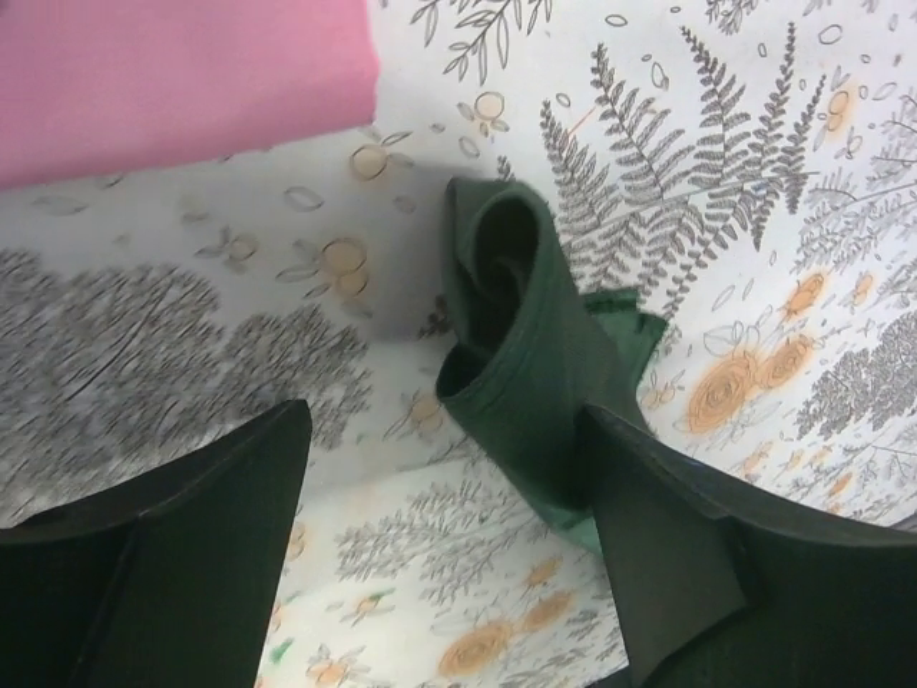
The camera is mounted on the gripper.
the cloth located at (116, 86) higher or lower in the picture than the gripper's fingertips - higher
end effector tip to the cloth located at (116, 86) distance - 3.9 inches
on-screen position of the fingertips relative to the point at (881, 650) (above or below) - above
